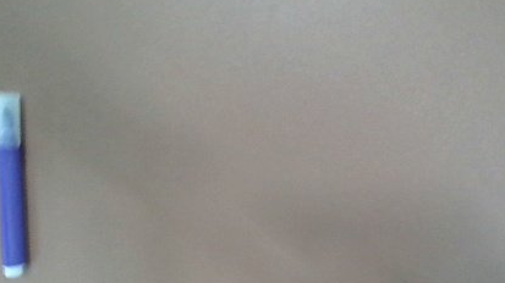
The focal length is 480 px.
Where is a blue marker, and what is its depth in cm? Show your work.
Location: (6, 101)
Endpoints: (6, 91), (14, 276)
Size in the image = sqrt((14 - 6)**2 + (276 - 91)**2) = 185 px
Actual size ~ 13.5 cm
Depth = focal length * actual size / size in the image = 480 * 13.5 / 185 = 35.0 cm
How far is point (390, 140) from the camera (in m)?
0.30
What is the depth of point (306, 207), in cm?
31.5
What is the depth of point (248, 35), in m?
0.29
